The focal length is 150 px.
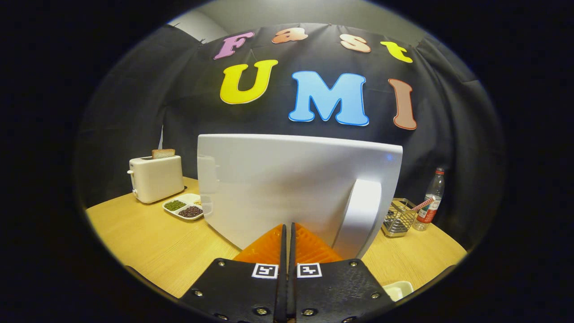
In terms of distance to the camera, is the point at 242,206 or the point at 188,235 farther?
the point at 188,235

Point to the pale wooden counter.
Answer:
[147,242]

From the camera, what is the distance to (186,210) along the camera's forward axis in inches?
13.61

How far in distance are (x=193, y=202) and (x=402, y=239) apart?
0.64m

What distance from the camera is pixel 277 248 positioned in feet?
0.31

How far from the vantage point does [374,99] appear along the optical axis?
49.7 centimetres

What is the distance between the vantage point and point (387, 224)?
31.1 centimetres

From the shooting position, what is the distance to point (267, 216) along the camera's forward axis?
17.1cm

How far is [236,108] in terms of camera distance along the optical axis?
61.4cm

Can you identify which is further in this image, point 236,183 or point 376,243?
point 376,243

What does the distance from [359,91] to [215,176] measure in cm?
64.4

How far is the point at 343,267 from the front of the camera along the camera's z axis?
0.06m

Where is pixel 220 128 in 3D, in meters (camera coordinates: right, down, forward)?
(-0.342, -0.218, 0.634)

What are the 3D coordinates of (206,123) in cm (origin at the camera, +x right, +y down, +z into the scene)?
(-44.1, -25.8, 63.8)

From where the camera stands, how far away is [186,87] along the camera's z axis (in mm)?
611

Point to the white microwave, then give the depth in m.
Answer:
(287, 188), 0.153 m

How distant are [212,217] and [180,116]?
0.78 meters

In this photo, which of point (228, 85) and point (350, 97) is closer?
point (350, 97)

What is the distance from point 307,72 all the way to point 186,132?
2.376 ft
